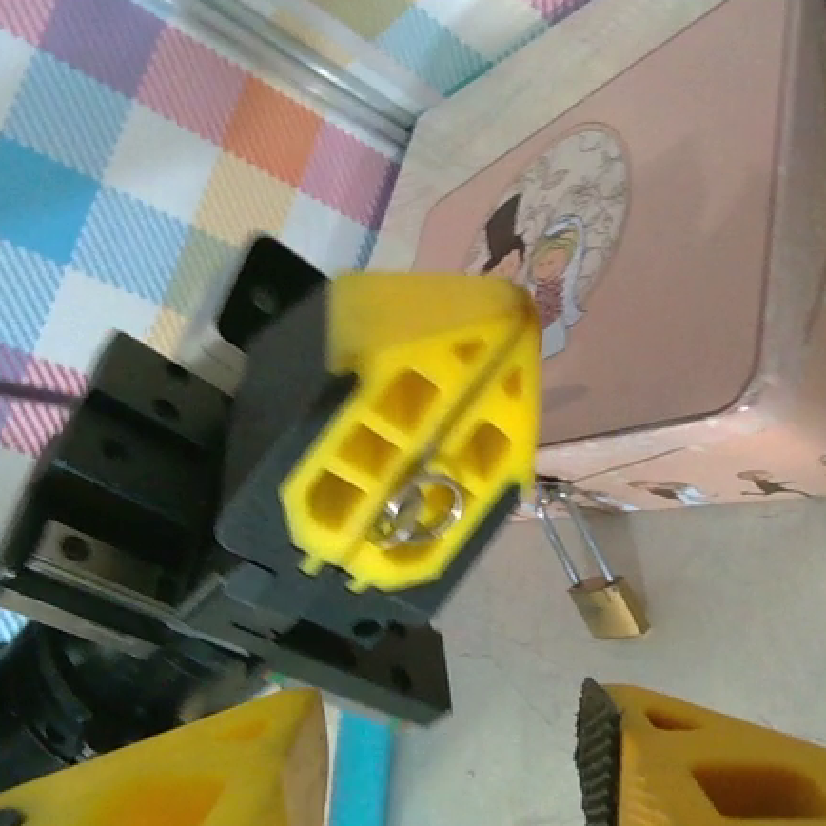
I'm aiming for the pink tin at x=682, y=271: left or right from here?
Right
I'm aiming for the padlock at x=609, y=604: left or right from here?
Right
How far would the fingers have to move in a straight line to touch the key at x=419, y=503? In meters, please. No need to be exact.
0.06 m
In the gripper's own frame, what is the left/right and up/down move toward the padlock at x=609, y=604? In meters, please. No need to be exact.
Right: 0.07 m / down: 0.13 m
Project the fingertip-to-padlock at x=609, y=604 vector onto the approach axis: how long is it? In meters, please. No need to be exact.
0.19 m
